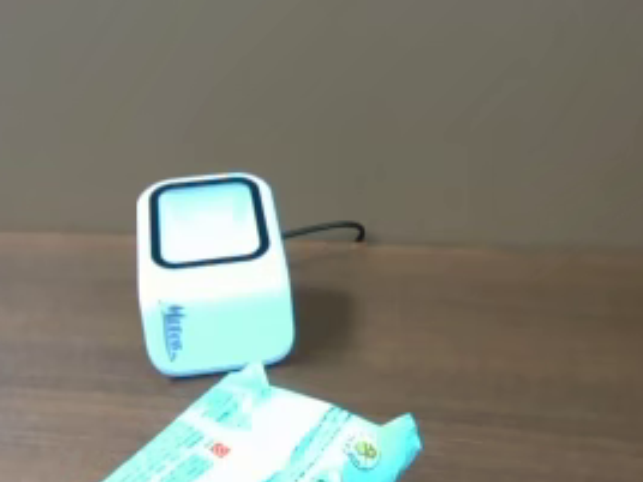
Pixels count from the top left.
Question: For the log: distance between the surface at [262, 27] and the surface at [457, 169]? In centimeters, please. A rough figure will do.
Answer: 18

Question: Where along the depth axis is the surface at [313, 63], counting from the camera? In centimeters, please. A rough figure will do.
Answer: 59

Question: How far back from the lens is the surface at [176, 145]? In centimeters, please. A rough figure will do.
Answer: 64

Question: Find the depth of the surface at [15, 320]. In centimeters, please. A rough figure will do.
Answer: 55

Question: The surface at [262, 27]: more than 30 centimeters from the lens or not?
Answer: yes

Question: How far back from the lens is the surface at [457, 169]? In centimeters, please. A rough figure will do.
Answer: 60

